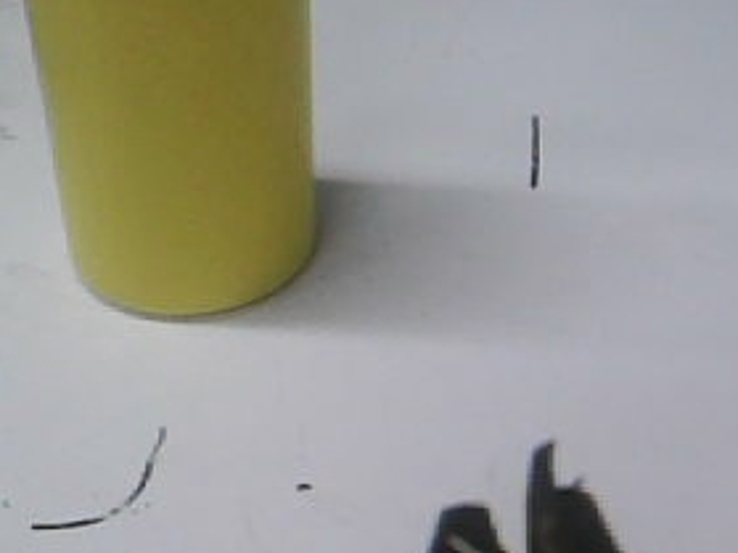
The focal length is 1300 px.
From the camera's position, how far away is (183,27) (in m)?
0.28

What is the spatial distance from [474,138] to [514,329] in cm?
8.6

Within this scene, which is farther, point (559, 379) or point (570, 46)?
point (570, 46)

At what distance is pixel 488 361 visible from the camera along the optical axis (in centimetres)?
32.0

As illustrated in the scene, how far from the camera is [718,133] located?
0.40 m

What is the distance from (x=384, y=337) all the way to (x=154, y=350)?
0.06 m

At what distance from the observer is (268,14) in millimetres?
286

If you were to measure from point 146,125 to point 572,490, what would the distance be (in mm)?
124

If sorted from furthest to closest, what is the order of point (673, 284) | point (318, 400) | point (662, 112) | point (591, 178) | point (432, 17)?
point (432, 17) → point (662, 112) → point (591, 178) → point (673, 284) → point (318, 400)

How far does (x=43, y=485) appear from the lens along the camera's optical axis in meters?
0.29

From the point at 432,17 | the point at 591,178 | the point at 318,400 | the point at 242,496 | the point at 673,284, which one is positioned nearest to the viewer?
the point at 242,496

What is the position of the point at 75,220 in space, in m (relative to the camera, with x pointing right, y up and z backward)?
(-0.070, 0.013, -0.322)

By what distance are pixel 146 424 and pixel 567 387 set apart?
0.10 m

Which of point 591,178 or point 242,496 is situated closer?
point 242,496

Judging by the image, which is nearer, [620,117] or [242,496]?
[242,496]

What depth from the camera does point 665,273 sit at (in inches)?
13.67

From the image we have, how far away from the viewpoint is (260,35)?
0.29 metres

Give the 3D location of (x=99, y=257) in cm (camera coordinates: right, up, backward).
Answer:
(-6.5, 0.5, -32.4)

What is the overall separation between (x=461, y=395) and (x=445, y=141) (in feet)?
0.35

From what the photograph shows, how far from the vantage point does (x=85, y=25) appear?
277 mm

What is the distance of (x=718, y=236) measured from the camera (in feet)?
1.18

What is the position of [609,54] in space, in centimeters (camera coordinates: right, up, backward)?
(8.1, 7.5, -43.5)

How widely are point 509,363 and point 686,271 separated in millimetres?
63
